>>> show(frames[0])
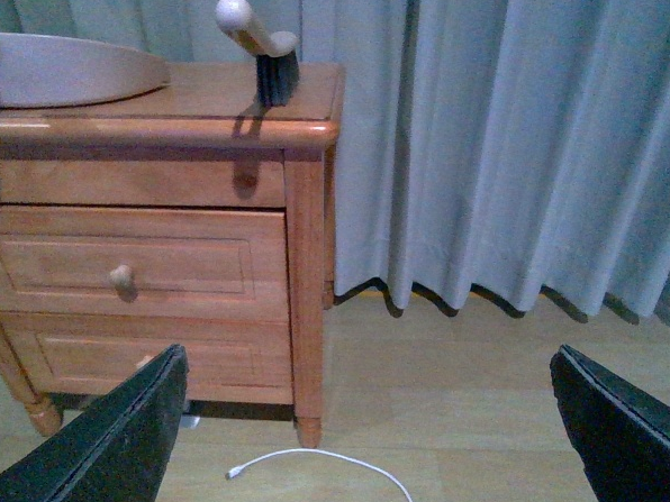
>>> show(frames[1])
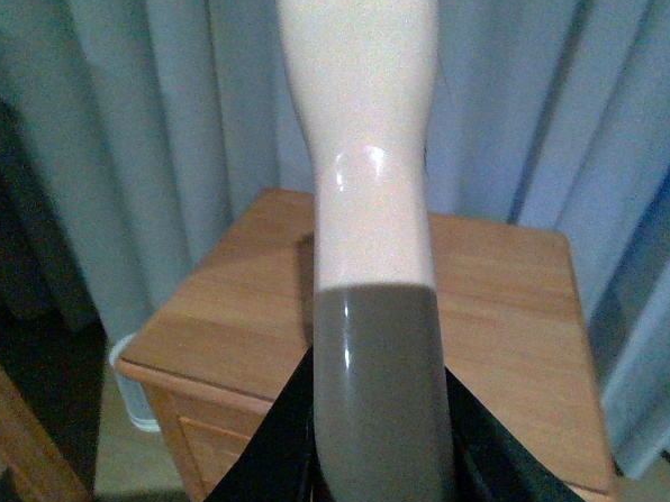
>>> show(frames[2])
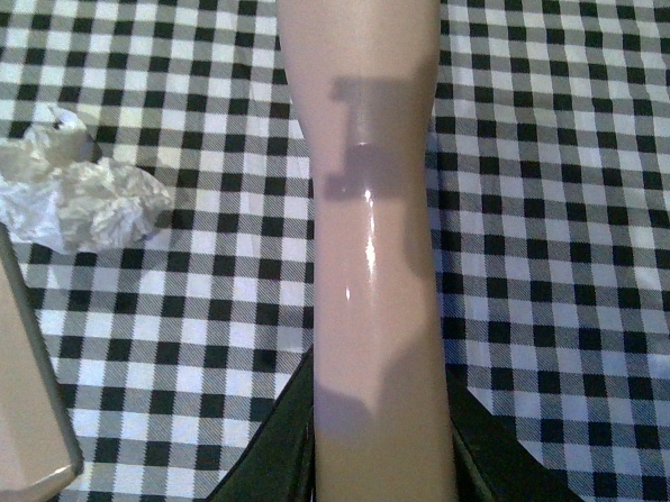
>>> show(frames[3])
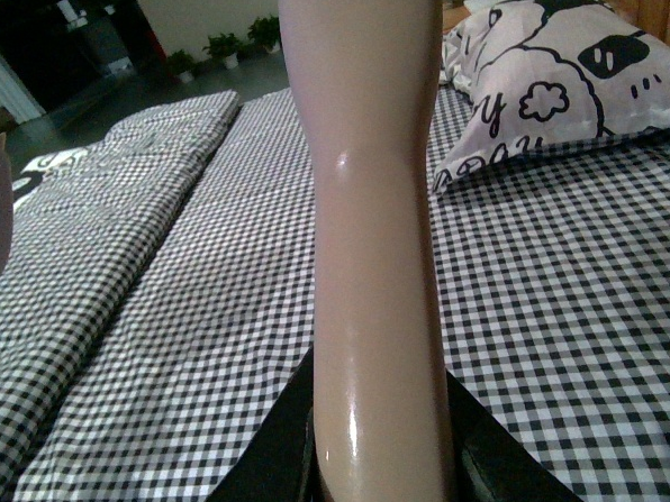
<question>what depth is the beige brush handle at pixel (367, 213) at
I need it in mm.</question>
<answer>It's roughly 84 mm from the lens.</answer>
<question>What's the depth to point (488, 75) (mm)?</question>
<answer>Its depth is about 757 mm.</answer>
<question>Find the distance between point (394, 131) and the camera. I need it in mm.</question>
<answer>Maybe 91 mm.</answer>
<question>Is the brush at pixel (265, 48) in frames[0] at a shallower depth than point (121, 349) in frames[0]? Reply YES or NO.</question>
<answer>YES</answer>
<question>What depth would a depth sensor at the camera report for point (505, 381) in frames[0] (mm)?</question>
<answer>Close to 830 mm.</answer>
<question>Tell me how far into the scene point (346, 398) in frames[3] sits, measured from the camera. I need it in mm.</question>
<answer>Roughly 73 mm from the viewpoint.</answer>
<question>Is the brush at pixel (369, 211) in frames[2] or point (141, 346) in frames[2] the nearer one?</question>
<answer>The brush at pixel (369, 211) in frames[2] is the nearer one.</answer>
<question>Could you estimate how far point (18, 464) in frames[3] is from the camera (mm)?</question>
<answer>Maybe 604 mm.</answer>
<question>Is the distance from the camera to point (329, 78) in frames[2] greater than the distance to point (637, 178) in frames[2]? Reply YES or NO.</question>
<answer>NO</answer>
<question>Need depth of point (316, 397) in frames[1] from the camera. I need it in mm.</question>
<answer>It's roughly 77 mm from the lens.</answer>
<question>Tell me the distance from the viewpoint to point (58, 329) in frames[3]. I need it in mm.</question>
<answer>The camera is 735 mm from point (58, 329) in frames[3].</answer>
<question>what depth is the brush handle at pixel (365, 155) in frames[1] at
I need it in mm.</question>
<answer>Approximately 89 mm.</answer>
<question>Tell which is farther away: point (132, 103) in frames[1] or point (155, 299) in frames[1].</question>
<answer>I'd go with point (155, 299) in frames[1].</answer>
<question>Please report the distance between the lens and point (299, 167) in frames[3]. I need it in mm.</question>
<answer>I'd say 1071 mm.</answer>
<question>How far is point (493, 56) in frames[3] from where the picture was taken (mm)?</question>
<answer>Looks like 787 mm.</answer>
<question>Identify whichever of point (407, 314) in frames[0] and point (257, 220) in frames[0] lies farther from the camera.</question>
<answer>Probably point (407, 314) in frames[0].</answer>
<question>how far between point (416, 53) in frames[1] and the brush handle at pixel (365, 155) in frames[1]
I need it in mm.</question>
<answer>Close to 27 mm.</answer>
